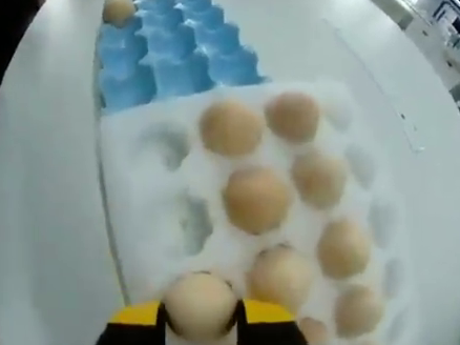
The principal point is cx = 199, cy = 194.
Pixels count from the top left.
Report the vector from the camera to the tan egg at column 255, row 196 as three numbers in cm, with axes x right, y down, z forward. (3.1, -0.1, 12.3)
